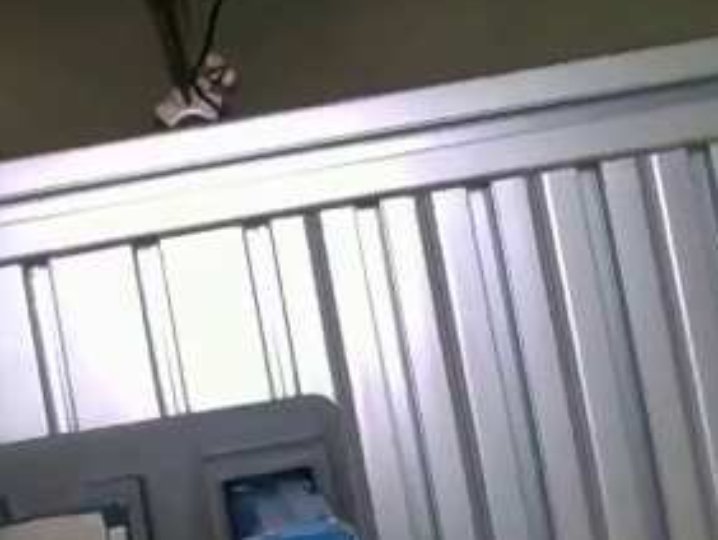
Give me the range from the camera to pixel <271, 177>. Roughly is fine. Tell me briefly.
=> Its depth is about 36 cm.
For the log: distance between pixel <530, 508> and pixel <72, 103>? Roughly is fine. Tell me briefly.
=> They're about 96 cm apart.
Pixel <156, 411> and pixel <441, 77>: which is further from the camera? Tell me briefly.
=> It would be pixel <441, 77>.
Need depth of pixel <530, 508> from the camera. Roughly is fine. Tell me briefly.
=> Close to 35 cm.
What's the camera's distance to pixel <625, 327>? Roughly is fine. Tell me briefly.
=> 37 cm from the camera.
